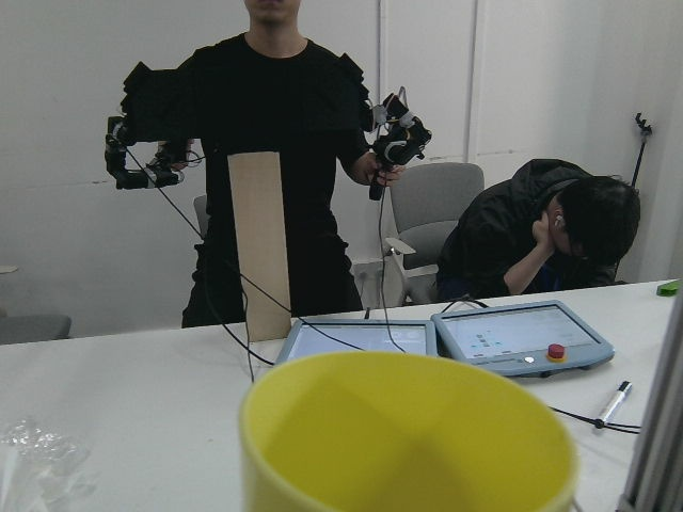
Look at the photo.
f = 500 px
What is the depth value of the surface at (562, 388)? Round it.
34in
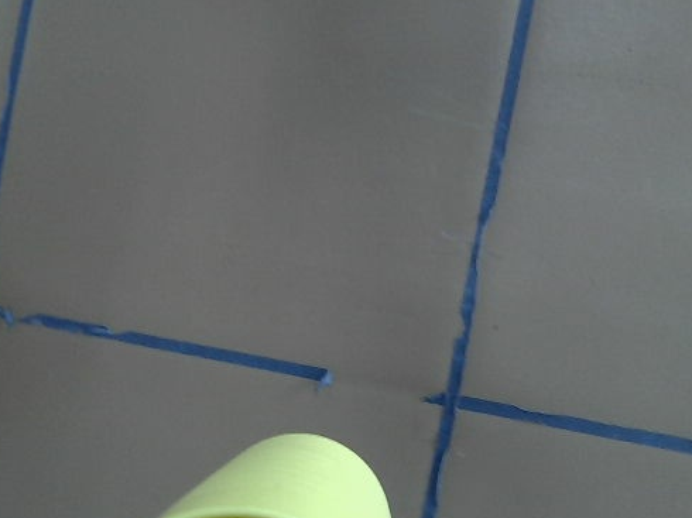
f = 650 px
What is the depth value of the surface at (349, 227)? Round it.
19in
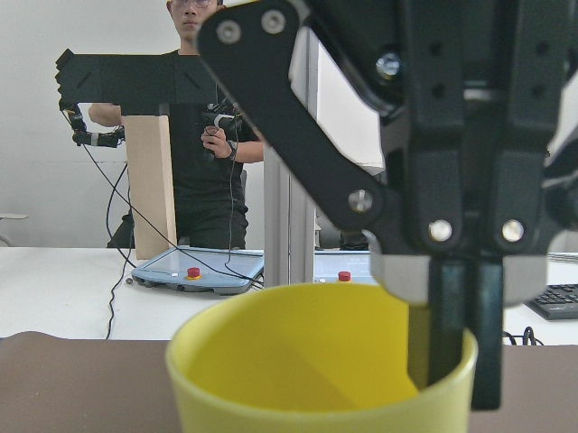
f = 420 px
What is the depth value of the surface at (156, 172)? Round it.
44in
